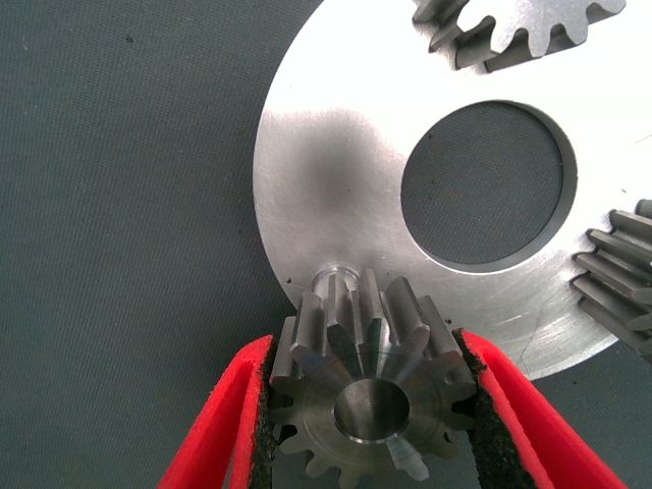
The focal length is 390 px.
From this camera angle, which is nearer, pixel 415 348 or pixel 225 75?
pixel 415 348

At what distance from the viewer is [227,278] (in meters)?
0.126

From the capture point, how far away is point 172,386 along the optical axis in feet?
0.456

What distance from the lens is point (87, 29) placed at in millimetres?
104

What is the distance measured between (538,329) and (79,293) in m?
0.147

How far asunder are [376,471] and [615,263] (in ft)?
0.266

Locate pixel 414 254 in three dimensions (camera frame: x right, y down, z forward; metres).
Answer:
(0.025, 0.001, 0.115)

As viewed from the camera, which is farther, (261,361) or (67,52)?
(67,52)

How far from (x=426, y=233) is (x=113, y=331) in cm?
10.8

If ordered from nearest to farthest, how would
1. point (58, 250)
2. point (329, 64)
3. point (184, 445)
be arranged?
point (184, 445) → point (329, 64) → point (58, 250)

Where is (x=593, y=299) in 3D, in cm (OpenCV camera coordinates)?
(7.3, 1.3, 10.7)

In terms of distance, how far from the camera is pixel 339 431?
0.081 meters

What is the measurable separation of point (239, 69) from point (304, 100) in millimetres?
21

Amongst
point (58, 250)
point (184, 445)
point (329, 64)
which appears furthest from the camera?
point (58, 250)

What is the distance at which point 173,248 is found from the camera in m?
0.123

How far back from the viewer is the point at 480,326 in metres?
0.122

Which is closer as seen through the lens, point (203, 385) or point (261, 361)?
point (261, 361)

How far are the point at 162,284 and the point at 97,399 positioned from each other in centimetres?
5.5

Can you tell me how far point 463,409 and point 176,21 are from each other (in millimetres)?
118

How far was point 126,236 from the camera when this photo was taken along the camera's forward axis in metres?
0.122

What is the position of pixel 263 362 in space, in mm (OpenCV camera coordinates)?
(-13, 23, 82)

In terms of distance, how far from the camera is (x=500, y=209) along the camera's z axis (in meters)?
0.116

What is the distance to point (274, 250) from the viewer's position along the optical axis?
0.115 metres
